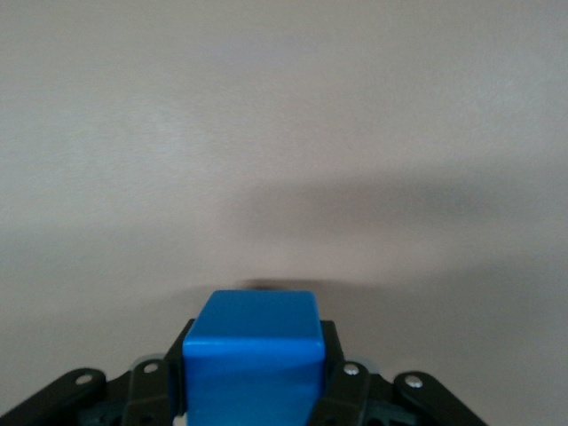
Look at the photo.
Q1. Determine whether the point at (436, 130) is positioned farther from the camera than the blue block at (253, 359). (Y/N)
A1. Y

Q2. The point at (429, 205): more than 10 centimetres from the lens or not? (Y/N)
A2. Y

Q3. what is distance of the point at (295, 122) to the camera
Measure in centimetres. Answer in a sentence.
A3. Looking through the camera, the point at (295, 122) is about 17.8 centimetres away.

